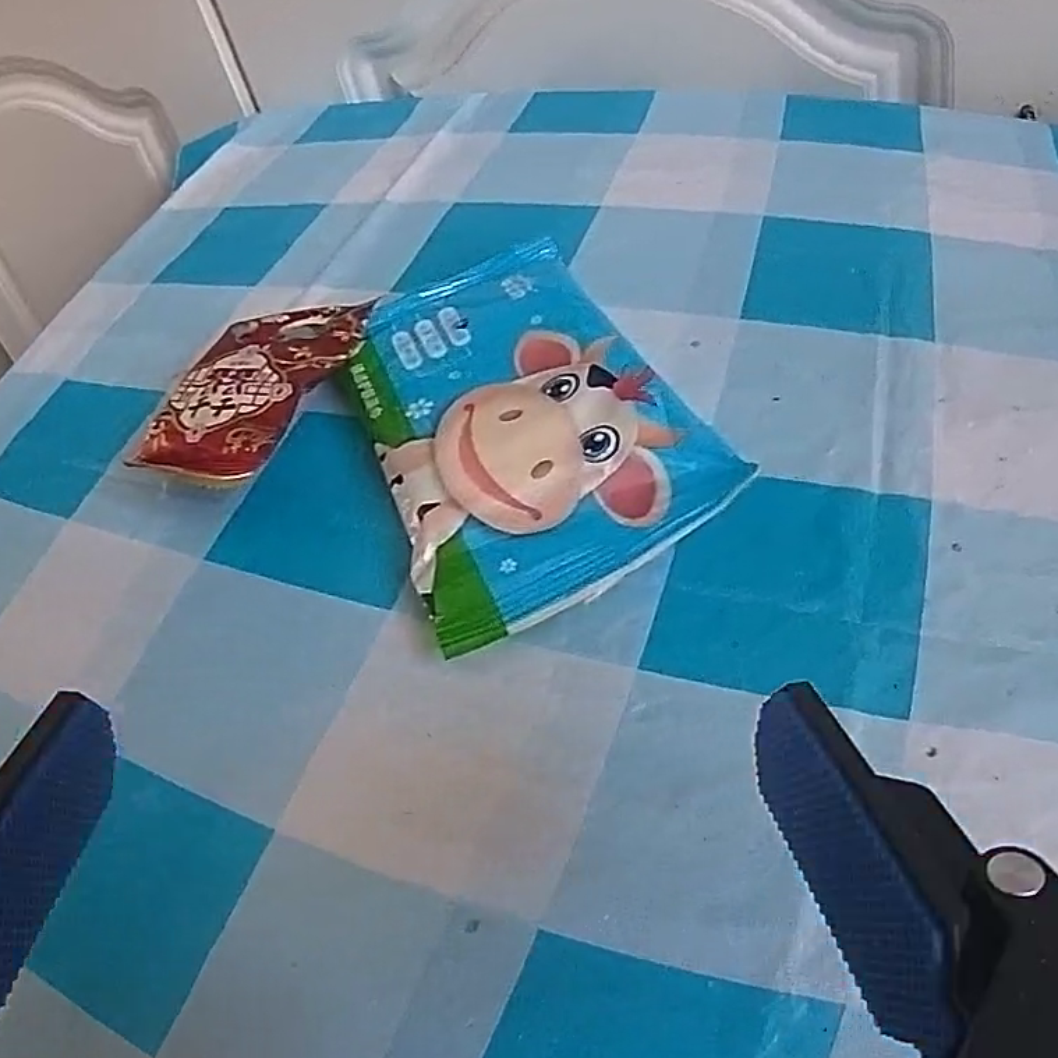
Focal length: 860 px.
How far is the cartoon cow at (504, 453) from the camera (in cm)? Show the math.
True span ≈ 6.1 cm
Edge pixels: (390, 488), (644, 412)
Span in pixels = √((644 - 390)² + (488 - 412)²) = 265 px
Distance from the camera = focal length · true span / span in pixels = 860 · 6.1 / 265 = 19.8 cm
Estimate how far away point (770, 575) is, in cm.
17.3
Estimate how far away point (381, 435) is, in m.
0.215
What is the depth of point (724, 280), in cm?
24.2
